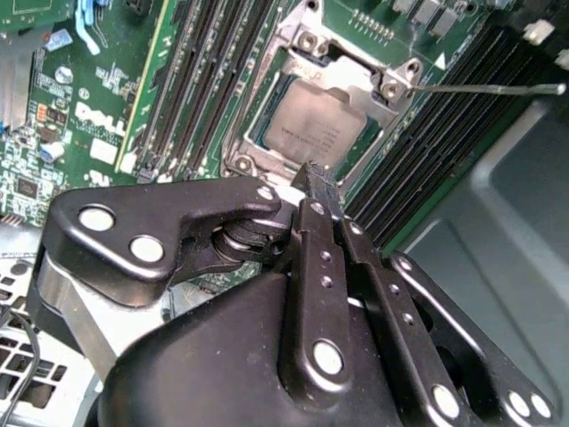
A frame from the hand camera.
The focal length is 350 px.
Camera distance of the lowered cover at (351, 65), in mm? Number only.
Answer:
157
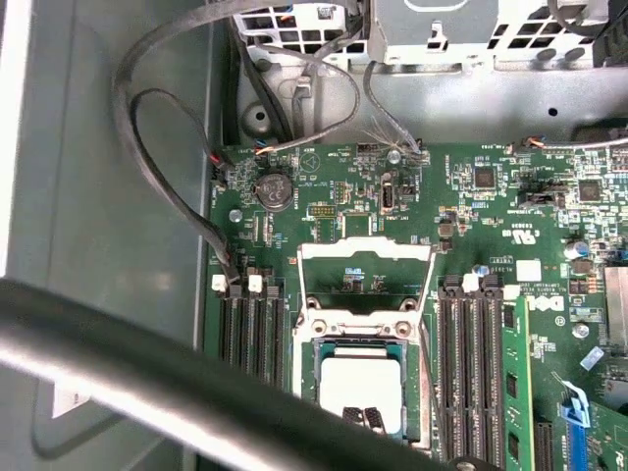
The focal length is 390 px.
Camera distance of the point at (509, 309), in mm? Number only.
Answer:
198
